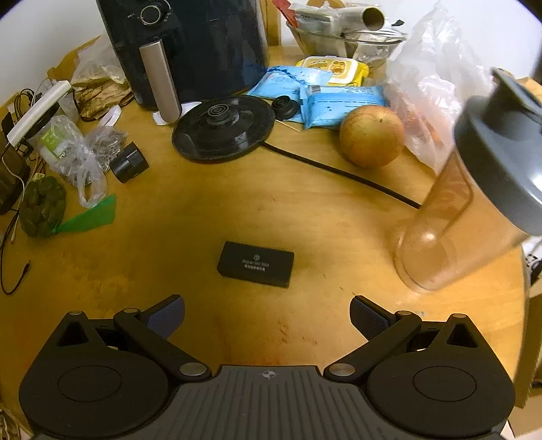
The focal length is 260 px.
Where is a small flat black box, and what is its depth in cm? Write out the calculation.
Position in the image: (256, 264)
Edge pixels: (219, 258), (291, 270)
Apparent size = sqrt((291 - 219)**2 + (270 - 258)**2) = 73 px
Real size ~ 6.9 cm
Distance from the camera = focal length * real size / apparent size = 260 * 6.9 / 73 = 24.6 cm
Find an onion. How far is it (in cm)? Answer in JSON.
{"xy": [372, 135], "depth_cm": 24.2}
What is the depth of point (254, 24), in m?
0.305
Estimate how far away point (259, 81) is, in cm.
38.0
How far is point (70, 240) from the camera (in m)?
0.293
